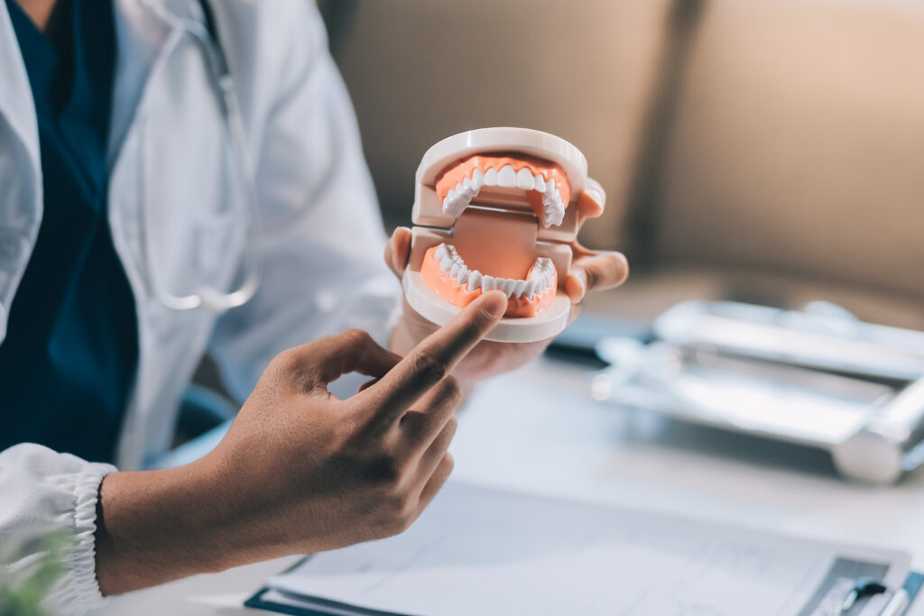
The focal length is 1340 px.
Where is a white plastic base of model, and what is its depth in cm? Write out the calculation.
Pixel: (503, 328)
Edge pixels: (405, 297), (564, 328)
Size in pixels = sqrt((564 - 405)^2 + (328 - 297)^2) = 162 px
True size ≈ 6.6 cm
Depth = focal length * true size / size in pixels = 1340 * 6.6 / 162 = 54.6 cm
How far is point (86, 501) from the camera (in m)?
0.541
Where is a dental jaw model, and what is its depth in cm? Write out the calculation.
Pixel: (498, 228)
Edge pixels: (487, 337), (522, 128)
Size in pixels = sqrt((522 - 487)^2 + (337 - 128)^2) = 212 px
True size ≈ 8.7 cm
Depth = focal length * true size / size in pixels = 1340 * 8.7 / 212 = 55.0 cm
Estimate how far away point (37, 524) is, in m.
0.535
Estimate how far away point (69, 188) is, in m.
0.708
